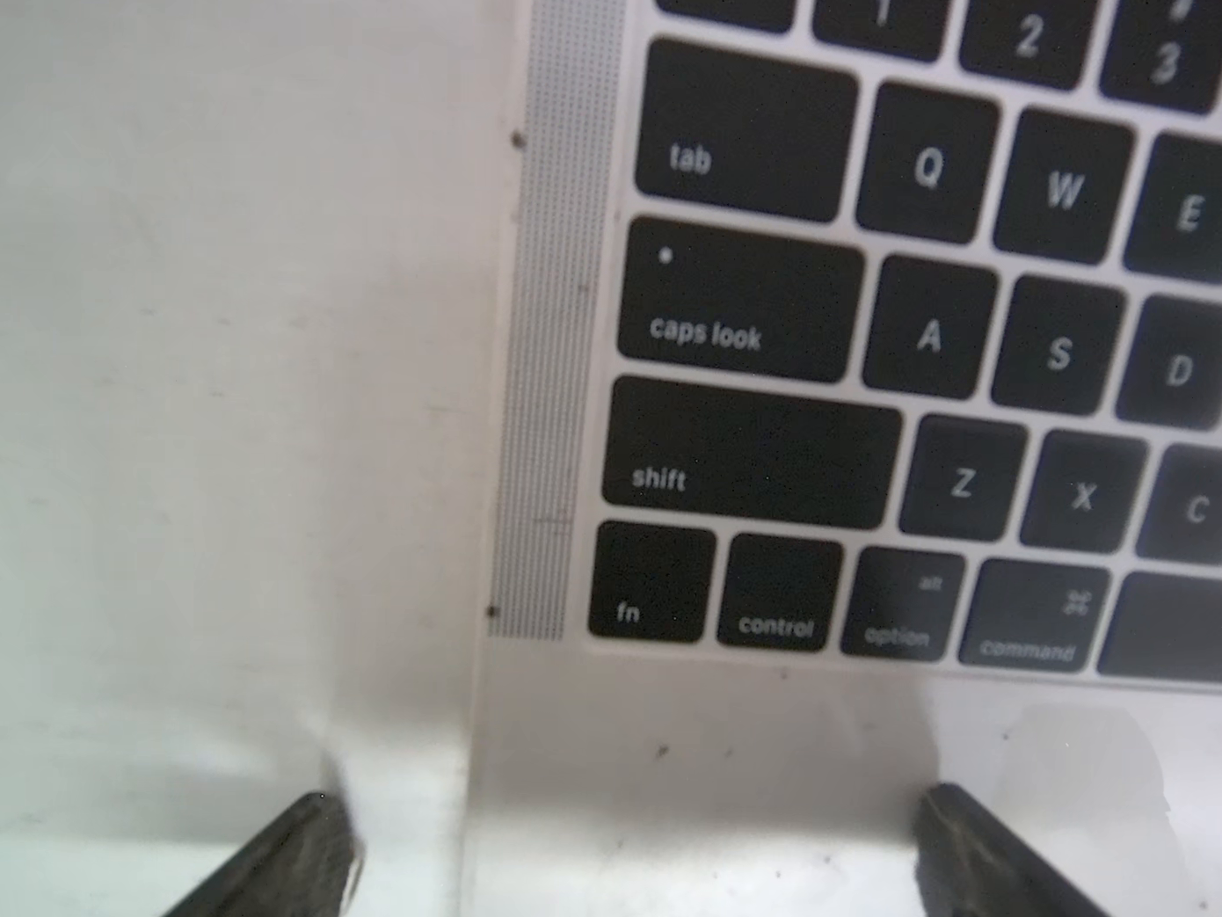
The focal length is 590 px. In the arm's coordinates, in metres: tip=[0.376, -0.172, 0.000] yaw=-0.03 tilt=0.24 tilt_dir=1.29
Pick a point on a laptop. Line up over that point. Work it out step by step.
Laptop: pixel (992, 442)
Going straight down, the gripper lands at: (635, 816)
Error right in the picture ≈ 0.051 m
Error up in the picture ≈ 0.057 m
Picture right, in the arm's axes = (cos(yaw), sin(yaw)) = (cos(-0.03), sin(-0.03)) = (1.000, -0.030)
Picture up, in the arm's axes = (-sin(yaw), cos(yaw)) = (0.030, 1.000)
Move = error right × picture right + error up × picture up = 0.051 × (1.000, -0.030) + 0.057 × (0.030, 1.000) = (0.053, 0.055) m
Target = tip + move = (0.376, -0.172) + (0.053, 0.055) = (0.429, -0.117) m
Distance to move = √(0.053² + 0.055²) = 0.076 m
Lined up before the move (within 0.02 m)? 0.076 ≥ 0.02, so no
